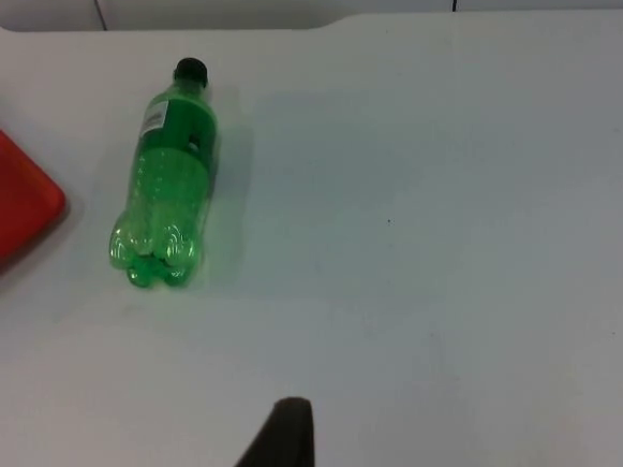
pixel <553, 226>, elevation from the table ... 0.0 cm
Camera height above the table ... 39.5 cm
